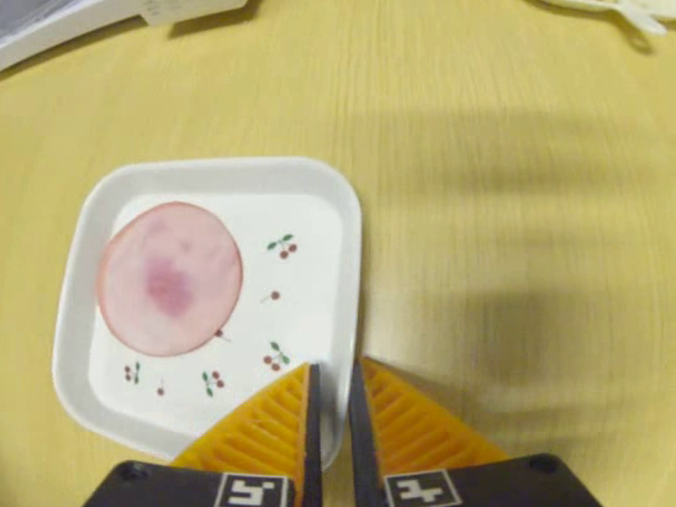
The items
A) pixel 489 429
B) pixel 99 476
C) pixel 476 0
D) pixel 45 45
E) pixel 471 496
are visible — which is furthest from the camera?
pixel 45 45

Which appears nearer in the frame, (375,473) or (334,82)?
(375,473)

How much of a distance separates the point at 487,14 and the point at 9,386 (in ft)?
1.355

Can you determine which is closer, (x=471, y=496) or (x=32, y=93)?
(x=471, y=496)

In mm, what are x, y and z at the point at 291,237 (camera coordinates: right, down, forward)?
(-20, -8, 172)

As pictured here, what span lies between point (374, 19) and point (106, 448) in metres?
0.321

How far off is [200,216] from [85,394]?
0.123 meters

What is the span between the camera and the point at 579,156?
156mm

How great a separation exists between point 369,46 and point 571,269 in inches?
6.75

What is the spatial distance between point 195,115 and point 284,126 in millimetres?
61

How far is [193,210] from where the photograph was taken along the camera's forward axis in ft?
0.595

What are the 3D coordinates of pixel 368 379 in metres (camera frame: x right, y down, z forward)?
(0.011, 0.050, 0.132)

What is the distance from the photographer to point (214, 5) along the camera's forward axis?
207 millimetres

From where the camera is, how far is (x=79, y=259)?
17.4cm

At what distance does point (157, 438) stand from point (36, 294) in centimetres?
13.5

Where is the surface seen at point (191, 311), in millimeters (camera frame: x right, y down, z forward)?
(-65, 31, 167)

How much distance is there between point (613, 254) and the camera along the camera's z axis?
142mm

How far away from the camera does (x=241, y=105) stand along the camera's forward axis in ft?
0.667

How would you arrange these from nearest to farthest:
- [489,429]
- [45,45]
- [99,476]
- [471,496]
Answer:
[471,496] → [489,429] → [99,476] → [45,45]

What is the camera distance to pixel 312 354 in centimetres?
15.6

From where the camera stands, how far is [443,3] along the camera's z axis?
0.197 metres

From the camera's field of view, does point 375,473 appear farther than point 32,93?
No

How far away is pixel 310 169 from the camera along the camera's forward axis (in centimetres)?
16.6
